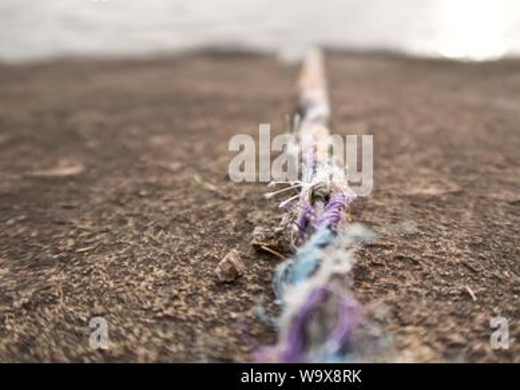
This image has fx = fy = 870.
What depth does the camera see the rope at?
42.9 cm

